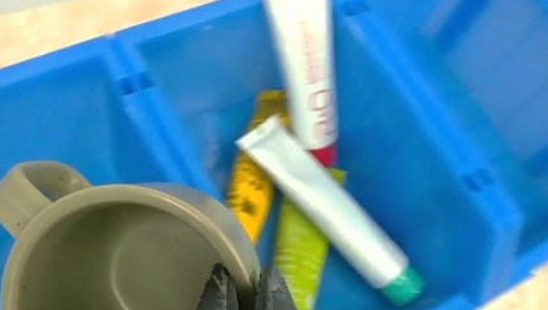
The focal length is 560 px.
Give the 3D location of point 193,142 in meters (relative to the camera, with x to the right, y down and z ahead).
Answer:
(-0.061, -0.009, 0.420)

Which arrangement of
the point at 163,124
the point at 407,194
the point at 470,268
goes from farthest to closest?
the point at 407,194 → the point at 470,268 → the point at 163,124

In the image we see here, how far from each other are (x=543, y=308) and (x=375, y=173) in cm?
17.1

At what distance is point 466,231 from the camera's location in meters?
0.332

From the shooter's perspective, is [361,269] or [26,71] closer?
[26,71]

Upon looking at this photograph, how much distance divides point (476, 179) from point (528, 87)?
0.160m

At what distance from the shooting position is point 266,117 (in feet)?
1.384

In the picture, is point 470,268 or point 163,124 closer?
point 163,124

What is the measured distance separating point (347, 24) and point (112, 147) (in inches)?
7.03

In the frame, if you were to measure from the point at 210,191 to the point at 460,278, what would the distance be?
0.570ft

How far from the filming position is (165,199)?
13.2 cm

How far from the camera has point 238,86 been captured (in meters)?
0.418

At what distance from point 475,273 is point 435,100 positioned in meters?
0.108

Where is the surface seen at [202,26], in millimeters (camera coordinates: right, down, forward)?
(-44, -77, 343)

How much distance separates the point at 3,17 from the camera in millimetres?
448

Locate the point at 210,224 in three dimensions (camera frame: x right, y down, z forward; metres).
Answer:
(-0.015, 0.017, 0.132)

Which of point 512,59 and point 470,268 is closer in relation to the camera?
point 470,268

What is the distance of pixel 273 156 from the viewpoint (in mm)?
379

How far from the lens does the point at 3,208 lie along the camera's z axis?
145 mm

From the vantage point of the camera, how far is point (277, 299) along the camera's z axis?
115 mm

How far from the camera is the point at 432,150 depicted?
33.7 centimetres

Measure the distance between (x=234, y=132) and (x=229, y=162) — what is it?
0.026 metres

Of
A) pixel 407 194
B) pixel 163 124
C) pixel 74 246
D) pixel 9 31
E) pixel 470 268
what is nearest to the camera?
pixel 74 246
